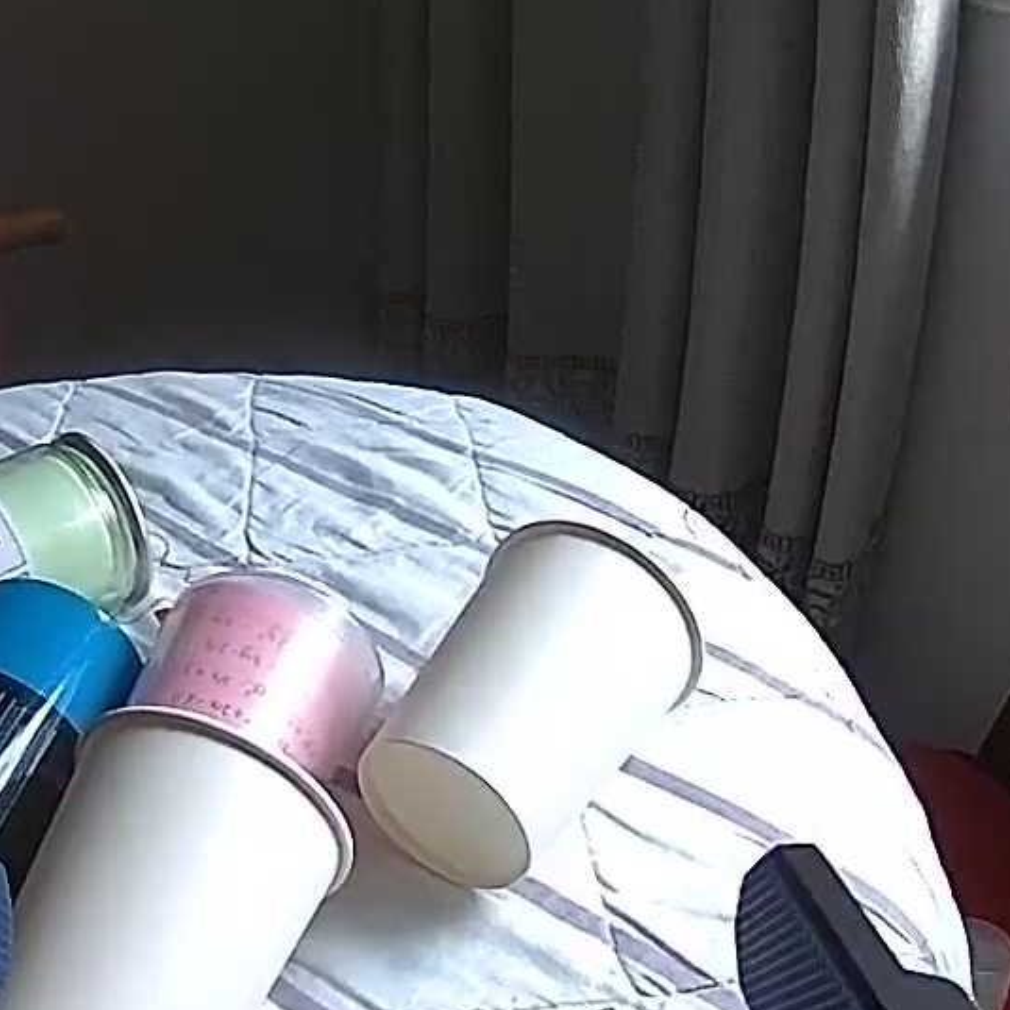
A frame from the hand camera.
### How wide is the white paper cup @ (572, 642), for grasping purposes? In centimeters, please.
approximately 5.7 cm

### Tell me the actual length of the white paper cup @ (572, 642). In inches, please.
approximately 4.0 in

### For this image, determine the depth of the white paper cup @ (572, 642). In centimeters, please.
approximately 29.9 cm

